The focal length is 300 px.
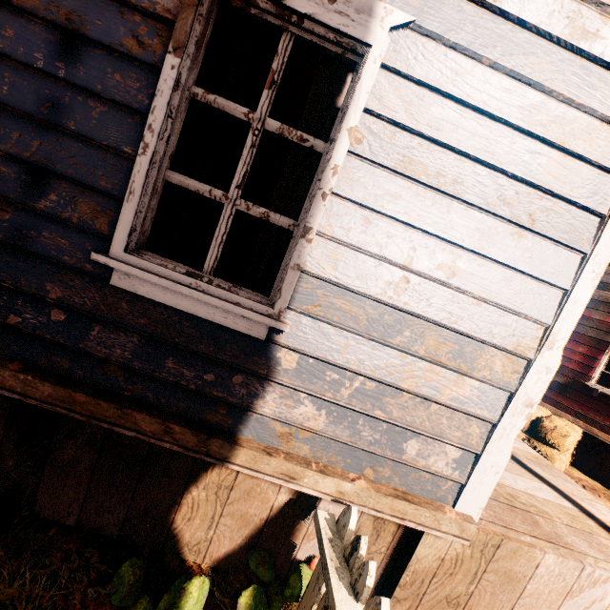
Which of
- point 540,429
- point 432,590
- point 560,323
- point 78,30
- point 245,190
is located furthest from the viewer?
point 245,190

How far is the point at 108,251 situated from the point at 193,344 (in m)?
0.66

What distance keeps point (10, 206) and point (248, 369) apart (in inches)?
58.0

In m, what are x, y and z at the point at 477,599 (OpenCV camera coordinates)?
(1.13, 1.94, 2.01)

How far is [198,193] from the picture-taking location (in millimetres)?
1729

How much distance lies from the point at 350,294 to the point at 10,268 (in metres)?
1.80

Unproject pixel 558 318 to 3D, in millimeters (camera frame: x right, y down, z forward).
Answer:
(1409, 77, 1698)

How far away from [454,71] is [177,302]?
1811mm

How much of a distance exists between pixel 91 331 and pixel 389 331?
164 centimetres

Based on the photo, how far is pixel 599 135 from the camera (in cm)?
158

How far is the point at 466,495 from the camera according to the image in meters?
1.86

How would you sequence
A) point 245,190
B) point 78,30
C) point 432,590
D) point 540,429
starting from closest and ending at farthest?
point 78,30 < point 432,590 < point 540,429 < point 245,190

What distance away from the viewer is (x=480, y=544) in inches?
76.4

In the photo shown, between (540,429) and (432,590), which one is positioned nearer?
(432,590)

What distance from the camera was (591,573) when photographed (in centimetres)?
200

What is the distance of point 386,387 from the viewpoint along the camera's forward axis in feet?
5.82

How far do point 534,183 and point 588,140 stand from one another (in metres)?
0.34

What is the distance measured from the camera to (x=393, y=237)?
163cm

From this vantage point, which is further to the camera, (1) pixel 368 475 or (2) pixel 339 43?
(1) pixel 368 475

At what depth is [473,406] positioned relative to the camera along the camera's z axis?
1.79m

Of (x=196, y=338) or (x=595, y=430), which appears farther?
(x=595, y=430)

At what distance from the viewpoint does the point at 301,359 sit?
173cm

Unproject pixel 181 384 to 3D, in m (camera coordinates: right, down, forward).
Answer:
(-0.69, 0.45, 1.72)
